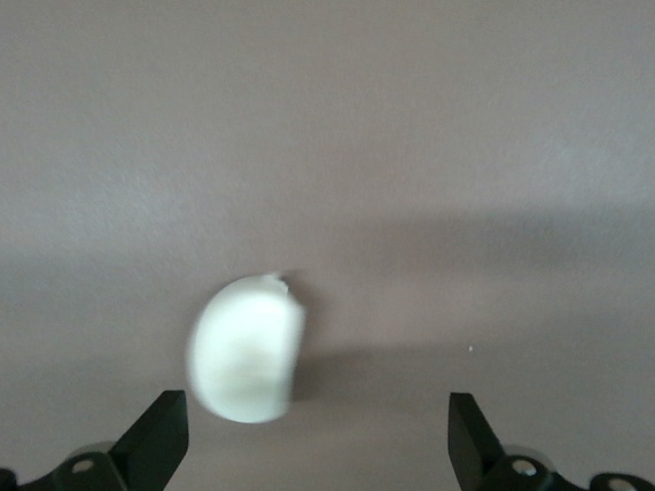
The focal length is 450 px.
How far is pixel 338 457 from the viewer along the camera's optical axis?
226 millimetres

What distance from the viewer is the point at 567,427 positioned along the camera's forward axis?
22.3 cm

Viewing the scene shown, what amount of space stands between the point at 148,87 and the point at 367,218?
0.124 m

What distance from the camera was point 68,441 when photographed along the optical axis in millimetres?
229

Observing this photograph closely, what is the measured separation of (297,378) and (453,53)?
0.585 feet

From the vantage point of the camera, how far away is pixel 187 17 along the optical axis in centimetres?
21.6

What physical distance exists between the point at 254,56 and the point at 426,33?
0.276 ft

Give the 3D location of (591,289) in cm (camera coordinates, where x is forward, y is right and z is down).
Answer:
(21.9, 13.4, 2.2)

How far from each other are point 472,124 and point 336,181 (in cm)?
7.2

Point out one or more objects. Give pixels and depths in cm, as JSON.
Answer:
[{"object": "bun", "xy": [247, 349], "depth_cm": 21.1}]

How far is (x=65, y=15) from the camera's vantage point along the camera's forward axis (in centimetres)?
21.7

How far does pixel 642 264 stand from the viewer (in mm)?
218

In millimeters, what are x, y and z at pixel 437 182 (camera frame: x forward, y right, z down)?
(218, 54, -31)

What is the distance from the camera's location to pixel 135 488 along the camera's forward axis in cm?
11.7

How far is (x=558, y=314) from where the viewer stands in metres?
0.220
